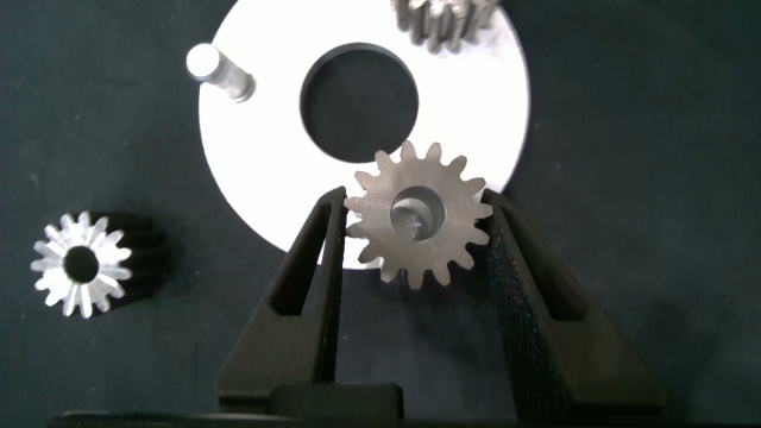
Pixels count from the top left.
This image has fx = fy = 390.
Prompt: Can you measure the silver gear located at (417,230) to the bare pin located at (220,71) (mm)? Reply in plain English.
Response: The bare pin located at (220,71) lies at a distance from the silver gear located at (417,230) of about 93 millimeters.

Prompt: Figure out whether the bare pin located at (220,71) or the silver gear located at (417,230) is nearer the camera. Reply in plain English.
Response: Between the bare pin located at (220,71) and the silver gear located at (417,230), the nearer to the camera turns out to be the silver gear.

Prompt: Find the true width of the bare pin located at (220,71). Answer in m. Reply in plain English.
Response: Side to side, the width of the bare pin located at (220,71) is about 0.011 meters.

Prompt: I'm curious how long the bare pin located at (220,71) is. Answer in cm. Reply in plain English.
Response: Lengthwise, the bare pin located at (220,71) comes in at around 2.9 centimeters.

